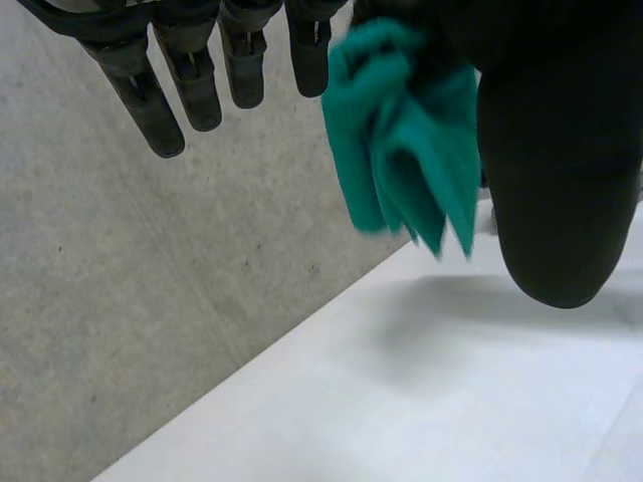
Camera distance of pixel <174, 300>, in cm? 65.1 centimetres
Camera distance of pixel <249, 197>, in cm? 72.6 centimetres
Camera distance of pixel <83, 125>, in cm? 59.9 centimetres
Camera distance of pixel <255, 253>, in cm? 72.5 centimetres
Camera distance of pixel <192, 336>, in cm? 66.1 centimetres
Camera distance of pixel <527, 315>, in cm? 42.9 centimetres
